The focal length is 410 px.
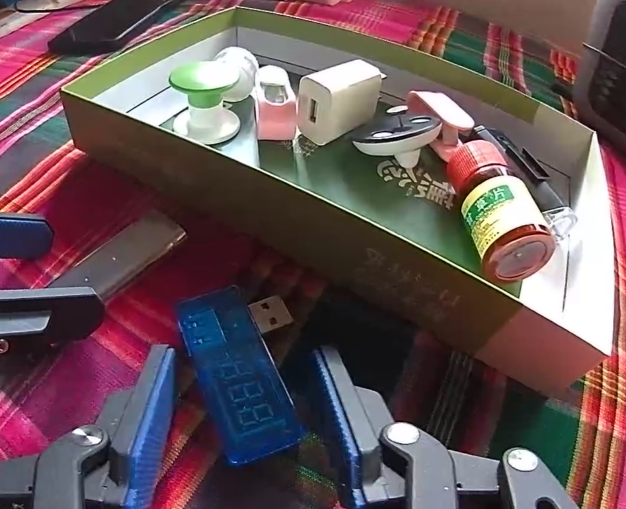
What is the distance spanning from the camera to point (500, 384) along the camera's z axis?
0.430 ft

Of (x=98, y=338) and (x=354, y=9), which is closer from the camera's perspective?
(x=98, y=338)

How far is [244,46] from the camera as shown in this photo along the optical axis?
258 millimetres

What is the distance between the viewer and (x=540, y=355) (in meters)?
0.116

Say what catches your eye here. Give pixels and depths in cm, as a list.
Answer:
- blue USB meter (239,380): 10.8 cm
- flat dark bar (125,265): 13.4 cm
- red-capped bottle (508,222): 13.7 cm
- green cardboard box (330,232): 13.0 cm

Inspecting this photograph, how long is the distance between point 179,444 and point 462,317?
94 millimetres

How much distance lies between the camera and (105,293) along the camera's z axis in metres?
0.127

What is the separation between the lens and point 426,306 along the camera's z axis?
0.425 ft

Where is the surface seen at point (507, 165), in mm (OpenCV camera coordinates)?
(83, -37, 159)

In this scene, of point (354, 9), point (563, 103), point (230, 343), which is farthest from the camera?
point (354, 9)

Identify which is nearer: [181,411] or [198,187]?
[181,411]

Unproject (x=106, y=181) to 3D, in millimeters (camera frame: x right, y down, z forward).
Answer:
(-95, -34, 173)

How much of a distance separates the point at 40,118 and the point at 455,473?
26.9 centimetres

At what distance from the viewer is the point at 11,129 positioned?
0.649 feet

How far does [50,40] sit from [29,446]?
32.3 centimetres

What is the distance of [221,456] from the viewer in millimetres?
108

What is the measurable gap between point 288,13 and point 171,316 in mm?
312

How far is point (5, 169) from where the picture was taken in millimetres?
173
